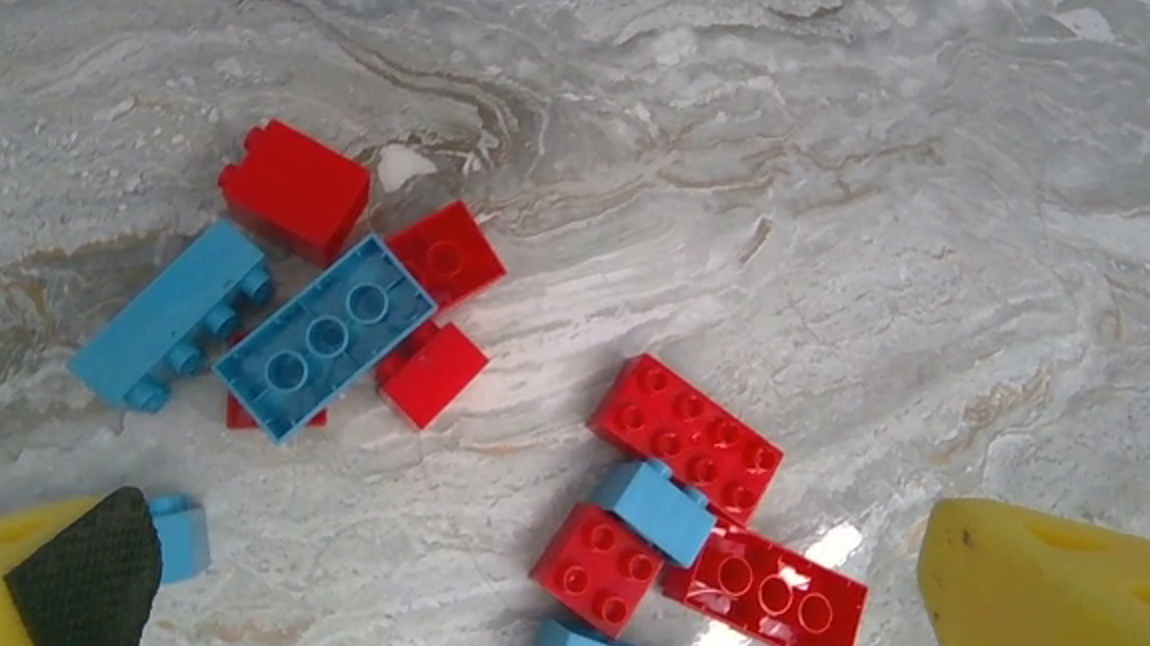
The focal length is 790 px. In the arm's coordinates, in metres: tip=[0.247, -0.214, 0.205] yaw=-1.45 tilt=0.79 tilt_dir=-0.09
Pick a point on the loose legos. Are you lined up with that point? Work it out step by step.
Loose legos: pixel (325, 335)
Where the gripper would land, going straight down: (414, 518)
Error right in the image ≈ -0.034 m
Error up in the image ≈ 0.055 m
Image right, in the arm's axes = (cos(yaw), sin(yaw)) = (cos(-1.45), sin(-1.45)) = (0.121, -0.993)
Image up, in the arm's axes = (-sin(yaw), cos(yaw)) = (0.993, 0.121)
Move = error right · image right + error up · image up = -0.034 · (0.121, -0.993) + 0.055 · (0.993, 0.121) = (0.051, 0.040) m
Goal = tip + move = (0.247, -0.214) + (0.051, 0.040) = (0.298, -0.174) m
Distance to move = √(0.051² + 0.040²) = 0.065 m
Lined up (within 0.02 m)? 0.065 ≥ 0.02, so no
